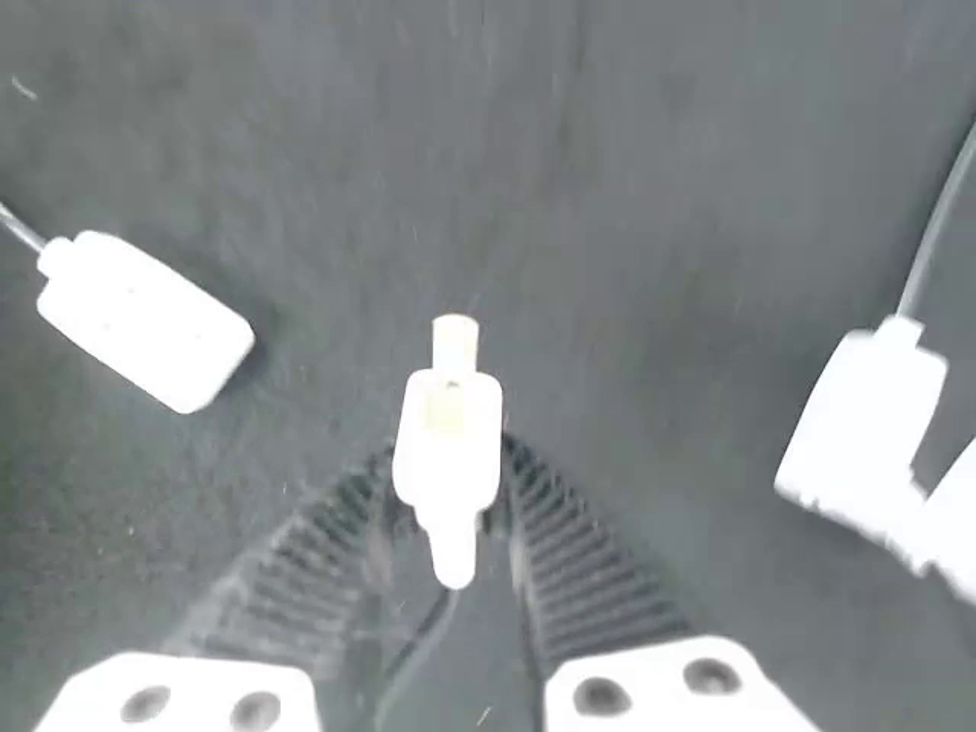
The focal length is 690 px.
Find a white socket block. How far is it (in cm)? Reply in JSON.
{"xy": [145, 321], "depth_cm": 18.6}
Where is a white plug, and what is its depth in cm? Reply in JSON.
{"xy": [447, 404], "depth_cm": 11.0}
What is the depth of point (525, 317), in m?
0.22
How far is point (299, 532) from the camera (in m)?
0.10
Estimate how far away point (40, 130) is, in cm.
19.5
